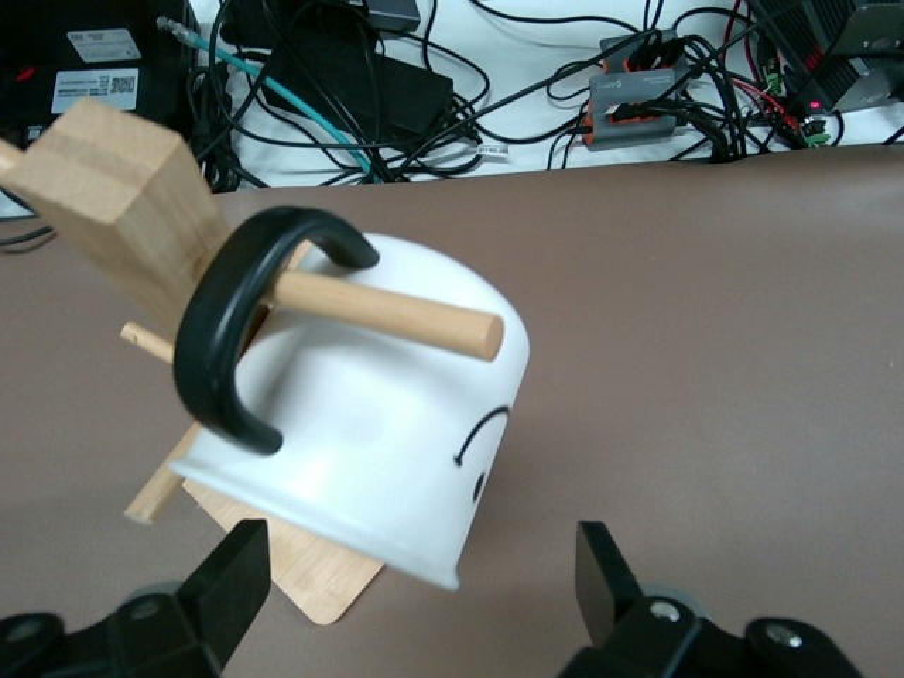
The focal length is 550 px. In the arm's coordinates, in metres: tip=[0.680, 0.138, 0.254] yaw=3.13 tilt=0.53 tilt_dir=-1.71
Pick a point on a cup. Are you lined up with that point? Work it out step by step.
Cup: at (370, 424)
Where the gripper would land: (422, 552)
Offset right in the image: about -0.013 m
Offset up in the image: about 0.029 m
Image right, in the arm's axes = (cos(yaw), sin(yaw)) = (cos(3.13), sin(3.13)) = (-1.000, 0.012)
Image up, in the arm's axes = (-sin(yaw), cos(yaw)) = (-0.012, -1.000)
Move = offset right * image right + offset up * image up = -0.013 * (-1.000, 0.012) + 0.029 * (-0.012, -1.000) = (0.013, -0.029) m
Goal = tip + move = (0.680, 0.138) + (0.013, -0.029) = (0.693, 0.109) m
Distance to move = sqrt(0.013^2 + (-0.029)^2) = 0.032 m
Lined up (within 0.02 m)? 0.032 >= 0.02, so no
